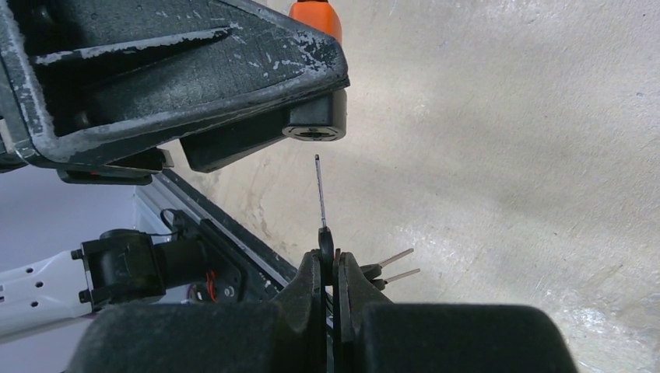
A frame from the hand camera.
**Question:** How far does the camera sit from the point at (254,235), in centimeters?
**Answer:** Estimated at 41 centimeters.

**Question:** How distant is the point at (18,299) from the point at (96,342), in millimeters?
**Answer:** Approximately 412 millimeters.

